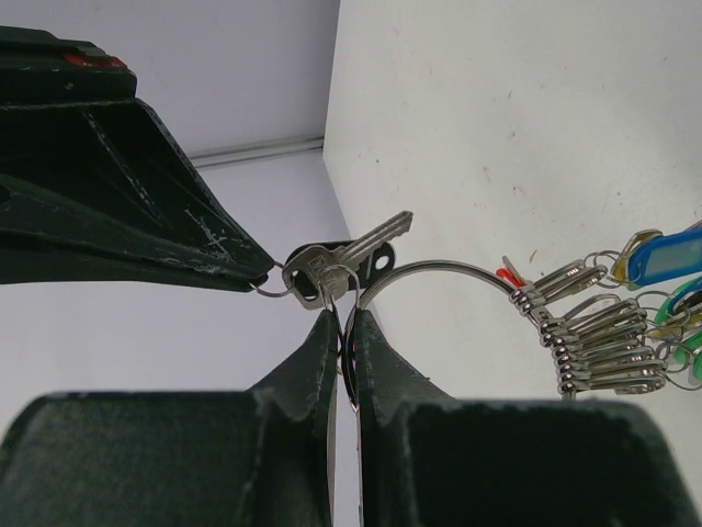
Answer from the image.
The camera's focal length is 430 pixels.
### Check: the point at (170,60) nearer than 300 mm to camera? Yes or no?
no

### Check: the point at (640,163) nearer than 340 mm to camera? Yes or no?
yes

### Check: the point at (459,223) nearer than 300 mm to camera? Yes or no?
no

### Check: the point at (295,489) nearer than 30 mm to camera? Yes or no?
no

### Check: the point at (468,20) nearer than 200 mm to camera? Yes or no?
no

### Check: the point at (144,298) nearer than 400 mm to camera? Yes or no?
no

